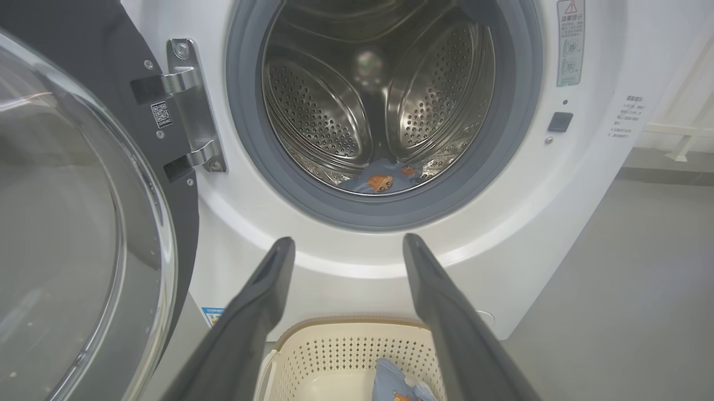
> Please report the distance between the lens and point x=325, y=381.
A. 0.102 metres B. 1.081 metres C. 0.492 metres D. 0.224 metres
C.
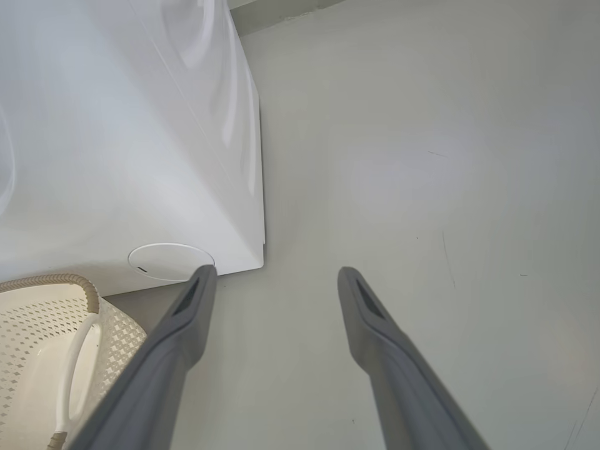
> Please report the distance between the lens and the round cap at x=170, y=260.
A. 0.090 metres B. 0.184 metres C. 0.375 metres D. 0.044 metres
C.
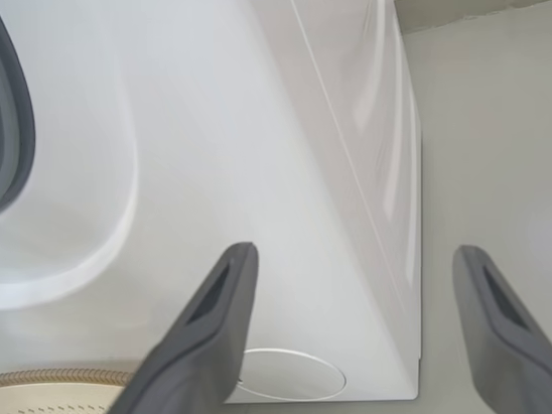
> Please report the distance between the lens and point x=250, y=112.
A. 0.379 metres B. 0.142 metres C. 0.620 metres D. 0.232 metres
D.
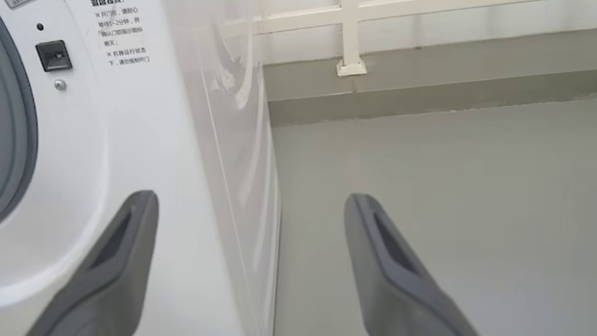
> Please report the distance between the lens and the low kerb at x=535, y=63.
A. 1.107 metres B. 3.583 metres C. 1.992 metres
A.
